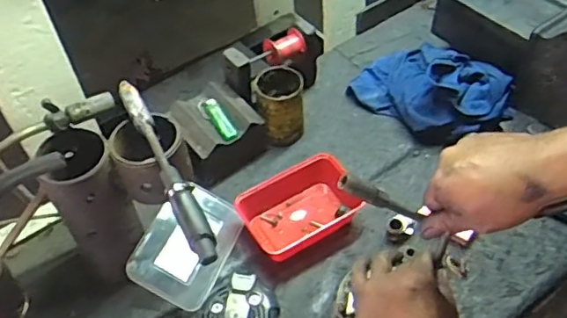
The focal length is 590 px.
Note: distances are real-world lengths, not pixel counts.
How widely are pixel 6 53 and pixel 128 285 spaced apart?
0.401 metres

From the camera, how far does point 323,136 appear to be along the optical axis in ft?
3.326

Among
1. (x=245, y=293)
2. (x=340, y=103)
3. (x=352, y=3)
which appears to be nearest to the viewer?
(x=245, y=293)

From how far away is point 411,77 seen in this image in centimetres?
104.2

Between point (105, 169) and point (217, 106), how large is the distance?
0.279 metres

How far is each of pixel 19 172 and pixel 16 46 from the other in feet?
1.192

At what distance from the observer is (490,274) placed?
822 millimetres

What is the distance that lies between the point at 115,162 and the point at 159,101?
2.039ft

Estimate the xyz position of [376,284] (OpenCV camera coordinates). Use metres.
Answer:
(0.102, 0.138, 0.645)

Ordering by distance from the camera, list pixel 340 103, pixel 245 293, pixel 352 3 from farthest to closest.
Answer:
pixel 352 3, pixel 340 103, pixel 245 293

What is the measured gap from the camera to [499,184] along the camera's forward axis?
504 millimetres

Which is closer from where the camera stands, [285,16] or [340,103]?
[340,103]

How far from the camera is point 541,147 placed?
497 mm

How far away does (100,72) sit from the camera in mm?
1582

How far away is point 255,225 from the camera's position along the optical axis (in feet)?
2.954

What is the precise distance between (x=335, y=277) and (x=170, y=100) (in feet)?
2.113

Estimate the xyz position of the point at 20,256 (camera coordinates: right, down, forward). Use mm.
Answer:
(-397, 147, 886)

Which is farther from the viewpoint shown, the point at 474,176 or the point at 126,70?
the point at 126,70

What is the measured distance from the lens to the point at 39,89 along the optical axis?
0.954 metres

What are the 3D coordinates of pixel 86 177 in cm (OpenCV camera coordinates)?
(-23.4, 2.1, 69.8)

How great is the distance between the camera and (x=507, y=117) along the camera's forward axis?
0.954m

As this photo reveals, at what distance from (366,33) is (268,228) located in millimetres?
509

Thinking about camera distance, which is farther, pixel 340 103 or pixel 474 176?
pixel 340 103
